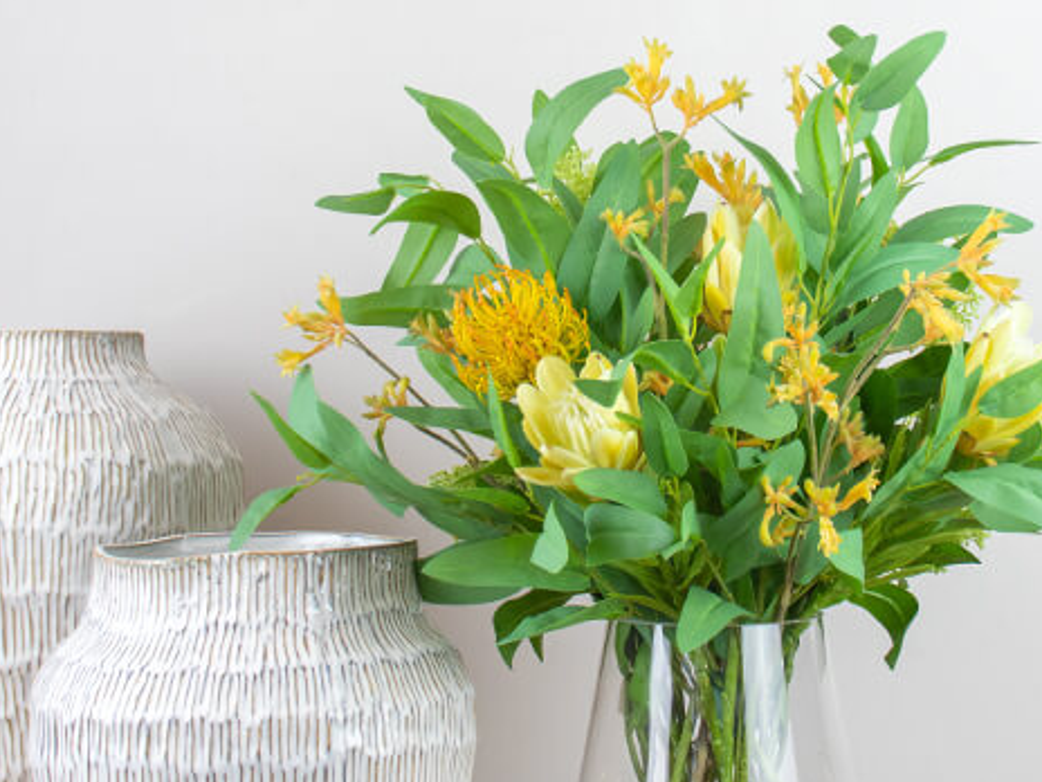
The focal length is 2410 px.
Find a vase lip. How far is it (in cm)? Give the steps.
Pixel: (250, 547)
Edges: (97, 553), (416, 540)
Size in the image = √((416 - 97)² + (553 - 540)²) = 319 px
True size ≈ 18.8 cm
Distance from the camera = focal length · true size / size in the image = 2410 · 18.8 / 319 = 142.0 cm
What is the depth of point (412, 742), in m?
1.298
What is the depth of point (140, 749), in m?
1.262
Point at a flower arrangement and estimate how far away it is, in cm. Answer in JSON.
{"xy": [704, 392], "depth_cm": 123.9}
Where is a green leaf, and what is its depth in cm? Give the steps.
Pixel: (751, 320)
Edges: (730, 407), (766, 239)
Size in the image = √((766 - 730)² + (407 - 239)²) = 172 px
True size ≈ 8.7 cm
Distance from the camera = focal length · true size / size in the image = 2410 · 8.7 / 172 = 121.9 cm
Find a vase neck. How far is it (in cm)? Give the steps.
Pixel: (252, 585)
Edges: (93, 587), (414, 580)
Size in the image = √((414 - 93)² + (587 - 580)²) = 321 px
True size ≈ 17.4 cm
Distance from the camera = focal length · true size / size in the image = 2410 · 17.4 / 321 = 130.6 cm
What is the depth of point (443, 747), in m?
1.318
